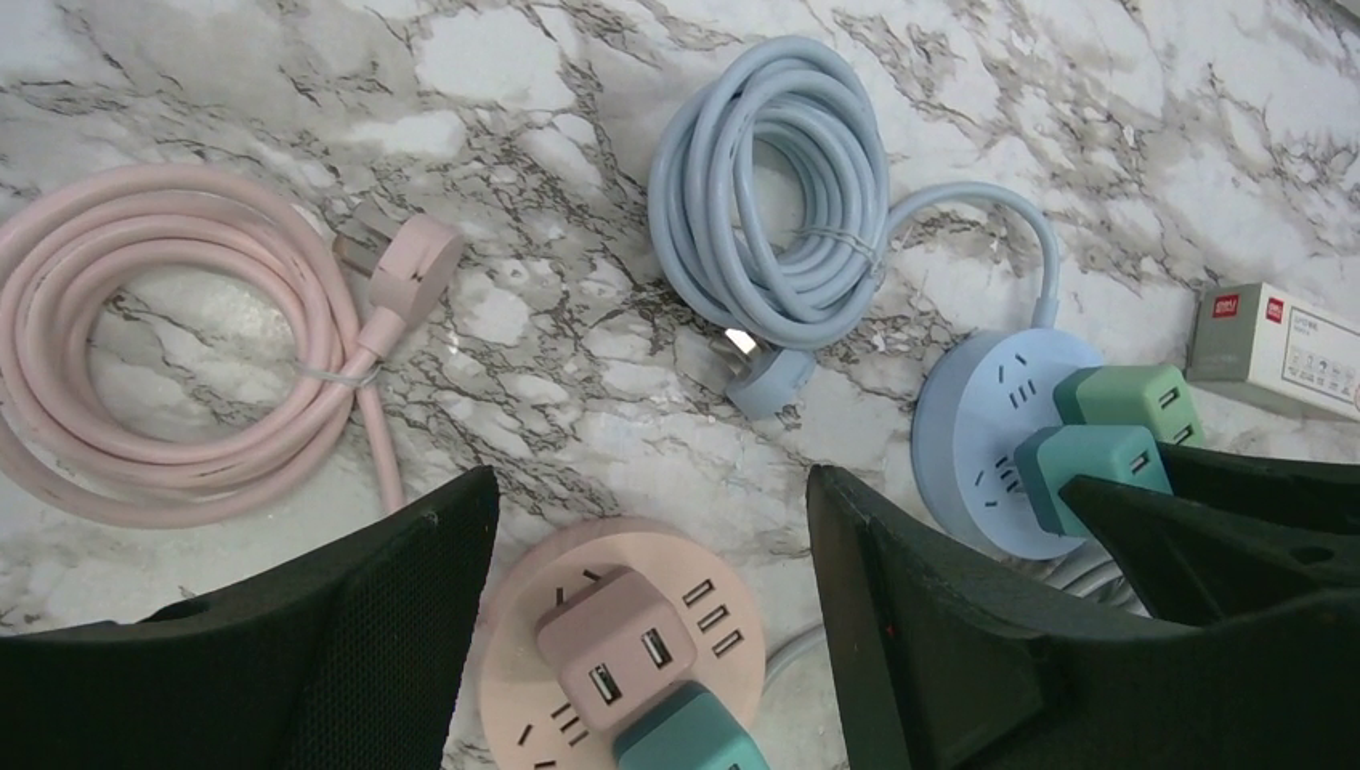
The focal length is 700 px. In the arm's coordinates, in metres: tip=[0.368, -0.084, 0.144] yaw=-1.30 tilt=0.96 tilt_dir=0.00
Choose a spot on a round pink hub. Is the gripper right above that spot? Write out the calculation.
Round pink hub: at (530, 618)
Spot straight below the gripper: (546, 451)
Error right in the picture ≈ -0.010 m
Error up in the picture ≈ -0.056 m
Picture right, in the arm's axes = (cos(yaw), sin(yaw)) = (cos(-1.30), sin(-1.30)) = (0.267, -0.964)
Picture up, in the arm's axes = (-sin(yaw), cos(yaw)) = (0.964, 0.267)
Move = error right × picture right + error up × picture up = -0.010 × (0.267, -0.964) + (-0.056) × (0.964, 0.267) = (-0.057, -0.005) m
New position = tip + move = (0.368, -0.084) + (-0.057, -0.005) = (0.311, -0.089) m
Length of the move = √((-0.057)² + (-0.005)²) = 0.057 m
Lined up (within 0.02 m)? 0.057 ≥ 0.02, so no
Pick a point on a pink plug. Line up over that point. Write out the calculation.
Pink plug: at (618, 642)
Spot straight below the gripper: (546, 451)
Error right in the picture ≈ 0.008 m
Error up in the picture ≈ -0.053 m
Picture right, in the arm's axes = (cos(yaw), sin(yaw)) = (cos(-1.30), sin(-1.30)) = (0.267, -0.964)
Picture up, in the arm's axes = (-sin(yaw), cos(yaw)) = (0.964, 0.267)
Move = error right × picture right + error up × picture up = 0.008 × (0.267, -0.964) + (-0.053) × (0.964, 0.267) = (-0.049, -0.022) m
New position = tip + move = (0.368, -0.084) + (-0.049, -0.022) = (0.319, -0.106) m
Length of the move = √((-0.049)² + (-0.022)²) = 0.054 m
Lined up to begin with (within 0.02 m)? 0.054 ≥ 0.02, so no
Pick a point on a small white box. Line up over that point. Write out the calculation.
Small white box: at (1283, 345)
Spot straight below the gripper: (546, 451)
Error right in the picture ≈ 0.390 m
Error up in the picture ≈ 0.051 m
Picture right, in the arm's axes = (cos(yaw), sin(yaw)) = (cos(-1.30), sin(-1.30)) = (0.267, -0.964)
Picture up, in the arm's axes = (-sin(yaw), cos(yaw)) = (0.964, 0.267)
Move = error right × picture right + error up × picture up = 0.390 × (0.267, -0.964) + 0.051 × (0.964, 0.267) = (0.153, -0.362) m
New position = tip + move = (0.368, -0.084) + (0.153, -0.362) = (0.521, -0.446) m
Length of the move = √(0.153² + (-0.362)²) = 0.393 m
Lined up to begin with (within 0.02 m)? 0.393 ≥ 0.02, so no
